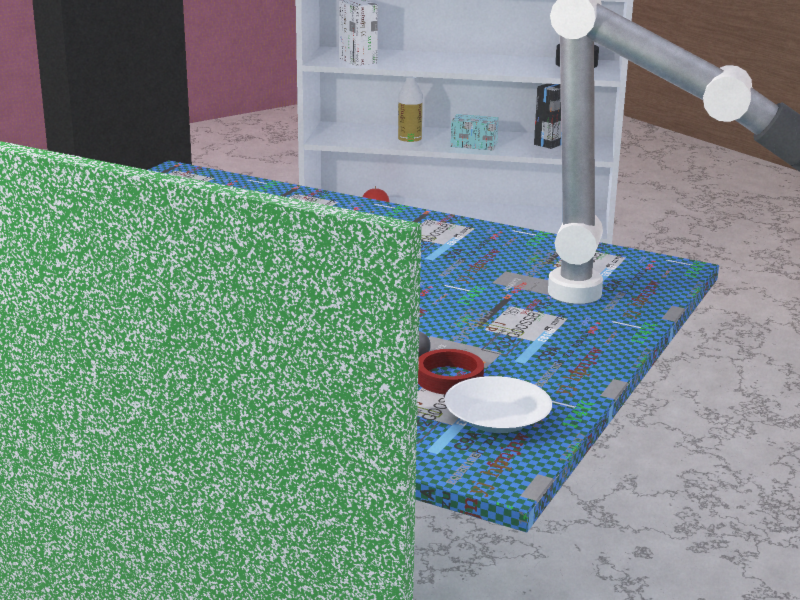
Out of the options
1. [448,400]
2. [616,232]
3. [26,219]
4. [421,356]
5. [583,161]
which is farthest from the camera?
[616,232]

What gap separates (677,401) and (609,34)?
1471mm

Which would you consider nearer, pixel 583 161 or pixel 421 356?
pixel 421 356

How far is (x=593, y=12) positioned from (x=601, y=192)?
185.2cm

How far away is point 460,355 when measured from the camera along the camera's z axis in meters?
1.833

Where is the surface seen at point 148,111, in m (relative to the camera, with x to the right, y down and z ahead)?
(-0.589, -0.442, 3.013)

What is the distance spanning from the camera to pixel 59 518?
1364 millimetres

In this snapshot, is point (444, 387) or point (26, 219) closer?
point (26, 219)

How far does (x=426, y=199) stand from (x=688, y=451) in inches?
47.42

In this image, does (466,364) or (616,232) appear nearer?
(466,364)

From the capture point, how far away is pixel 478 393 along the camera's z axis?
1748 millimetres

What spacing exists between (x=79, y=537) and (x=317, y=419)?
370 millimetres

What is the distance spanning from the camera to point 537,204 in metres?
3.731

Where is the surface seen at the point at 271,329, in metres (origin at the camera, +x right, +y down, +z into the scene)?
(-0.113, 0.026, 1.134)

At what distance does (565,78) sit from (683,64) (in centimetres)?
17.6

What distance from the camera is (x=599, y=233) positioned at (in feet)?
6.679

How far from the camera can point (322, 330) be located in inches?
43.61

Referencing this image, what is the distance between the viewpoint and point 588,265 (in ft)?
6.700

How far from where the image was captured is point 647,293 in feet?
6.868

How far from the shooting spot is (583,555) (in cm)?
255.7

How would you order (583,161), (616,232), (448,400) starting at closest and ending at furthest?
(448,400), (583,161), (616,232)

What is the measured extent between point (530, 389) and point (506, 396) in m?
0.034

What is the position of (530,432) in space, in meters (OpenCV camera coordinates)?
(0.170, 0.173, 1.675)
